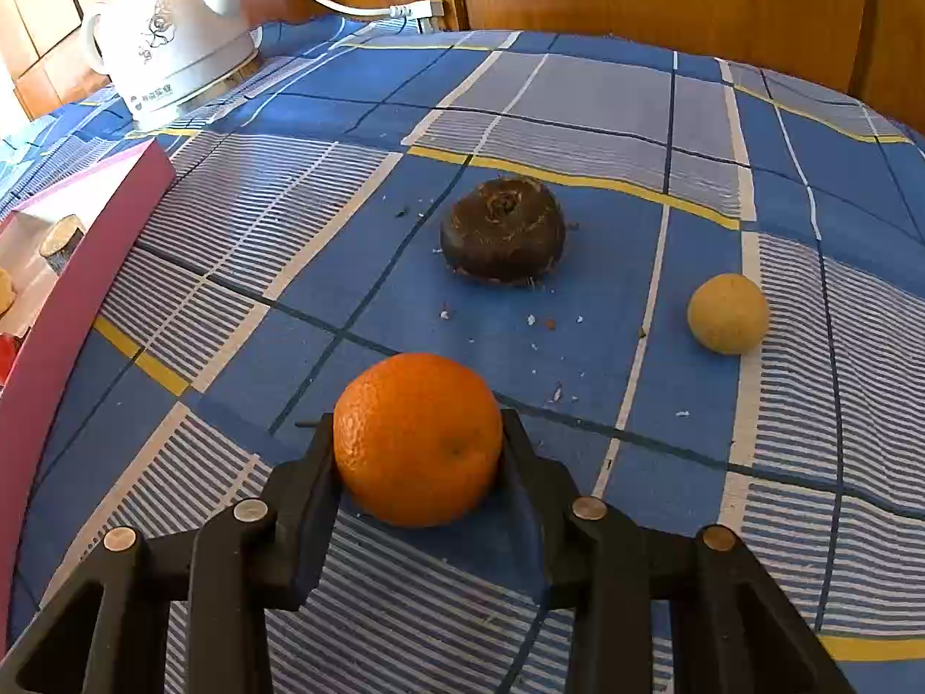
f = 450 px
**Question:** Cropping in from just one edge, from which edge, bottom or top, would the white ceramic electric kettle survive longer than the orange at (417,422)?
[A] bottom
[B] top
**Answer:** [A] bottom

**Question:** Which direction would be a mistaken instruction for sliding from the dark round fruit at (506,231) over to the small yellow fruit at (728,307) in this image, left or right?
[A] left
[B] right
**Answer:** [A] left

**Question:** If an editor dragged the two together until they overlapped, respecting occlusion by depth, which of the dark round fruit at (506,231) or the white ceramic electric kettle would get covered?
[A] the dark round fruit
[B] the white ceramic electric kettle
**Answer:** [B] the white ceramic electric kettle

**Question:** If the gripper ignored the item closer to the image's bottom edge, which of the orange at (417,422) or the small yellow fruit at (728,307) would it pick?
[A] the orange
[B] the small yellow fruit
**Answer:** [B] the small yellow fruit

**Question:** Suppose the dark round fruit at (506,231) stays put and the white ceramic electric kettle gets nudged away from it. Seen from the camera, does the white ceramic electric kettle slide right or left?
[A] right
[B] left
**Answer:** [B] left

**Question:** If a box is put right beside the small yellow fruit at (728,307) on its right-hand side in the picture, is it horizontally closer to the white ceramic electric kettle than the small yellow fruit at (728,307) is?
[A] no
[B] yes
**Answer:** [A] no

